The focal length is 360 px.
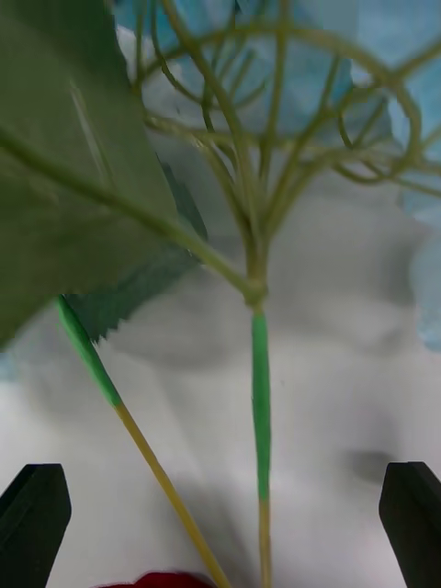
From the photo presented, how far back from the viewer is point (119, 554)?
0.476ft

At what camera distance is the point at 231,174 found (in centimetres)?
11.9

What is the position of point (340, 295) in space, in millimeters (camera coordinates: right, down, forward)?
(38, 0, 111)

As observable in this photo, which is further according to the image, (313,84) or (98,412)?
(98,412)

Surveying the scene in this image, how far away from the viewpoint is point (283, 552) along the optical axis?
0.120m

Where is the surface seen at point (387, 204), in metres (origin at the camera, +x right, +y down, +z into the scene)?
(0.050, -0.027, 0.105)

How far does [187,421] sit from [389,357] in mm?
72

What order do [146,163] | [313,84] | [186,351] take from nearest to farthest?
[146,163] < [313,84] < [186,351]

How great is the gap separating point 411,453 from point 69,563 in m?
0.148

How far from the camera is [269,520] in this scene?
0.396 feet

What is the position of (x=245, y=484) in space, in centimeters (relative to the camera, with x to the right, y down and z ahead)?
(1.0, 6.5, 12.4)

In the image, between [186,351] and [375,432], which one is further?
[186,351]

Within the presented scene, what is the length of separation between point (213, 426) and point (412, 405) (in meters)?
0.064

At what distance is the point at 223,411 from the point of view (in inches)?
4.96

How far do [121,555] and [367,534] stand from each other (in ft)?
0.318

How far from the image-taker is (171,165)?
0.129 metres

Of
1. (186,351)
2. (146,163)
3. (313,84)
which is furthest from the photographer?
(186,351)

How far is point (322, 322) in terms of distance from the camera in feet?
0.370

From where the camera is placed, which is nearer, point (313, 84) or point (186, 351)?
point (313, 84)

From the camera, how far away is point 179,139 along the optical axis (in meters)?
0.128

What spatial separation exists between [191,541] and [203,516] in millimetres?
12

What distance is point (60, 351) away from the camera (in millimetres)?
152

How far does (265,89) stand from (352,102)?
1.08 inches
